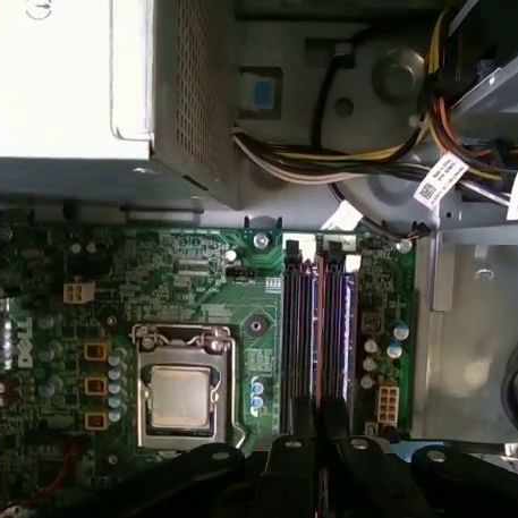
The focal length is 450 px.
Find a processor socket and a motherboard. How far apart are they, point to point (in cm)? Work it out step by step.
Processor socket: at (186, 362), depth ≈ 22.7 cm
Motherboard: at (98, 351), depth ≈ 22.5 cm
Offset in the image plane ≈ 4.5 cm
Depth offset = 22.7 - 22.5 = 0.2 cm
Total distance = sqrt(offset in the image plane^2 + depth offset^2) = sqrt(4.5^2 + 0.2^2) = 4.5 cm
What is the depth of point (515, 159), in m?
0.216
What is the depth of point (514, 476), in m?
0.096
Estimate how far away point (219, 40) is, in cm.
16.0
